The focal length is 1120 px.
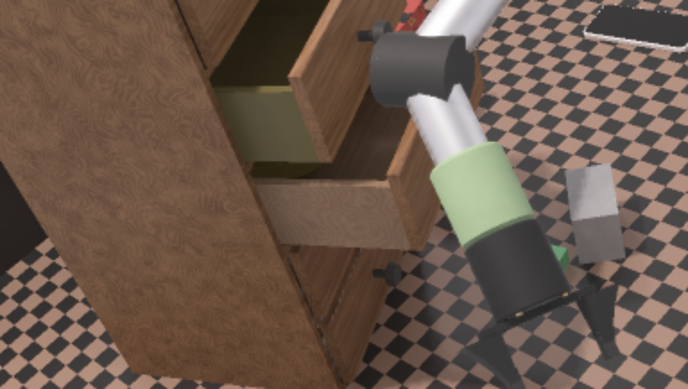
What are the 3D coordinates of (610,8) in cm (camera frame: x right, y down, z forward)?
(37.2, -26.1, 159.5)

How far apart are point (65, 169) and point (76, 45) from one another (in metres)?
0.171

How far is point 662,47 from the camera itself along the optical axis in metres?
1.503

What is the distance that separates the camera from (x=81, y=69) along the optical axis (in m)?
0.979

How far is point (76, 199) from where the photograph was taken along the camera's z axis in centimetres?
111.9

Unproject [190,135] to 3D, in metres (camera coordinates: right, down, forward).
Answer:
(-0.136, -0.052, 0.994)

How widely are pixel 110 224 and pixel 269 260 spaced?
174 millimetres

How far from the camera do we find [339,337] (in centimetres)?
118.0

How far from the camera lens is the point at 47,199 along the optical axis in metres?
1.135

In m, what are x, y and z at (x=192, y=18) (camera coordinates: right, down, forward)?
(-0.123, -0.143, 0.913)

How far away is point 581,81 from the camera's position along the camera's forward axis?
1.506 metres

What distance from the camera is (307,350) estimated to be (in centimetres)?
117.6

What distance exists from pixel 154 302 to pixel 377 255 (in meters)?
0.254

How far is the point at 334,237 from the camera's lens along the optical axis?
3.461ft

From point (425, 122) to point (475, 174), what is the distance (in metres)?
0.054

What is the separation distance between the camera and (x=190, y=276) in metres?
1.150
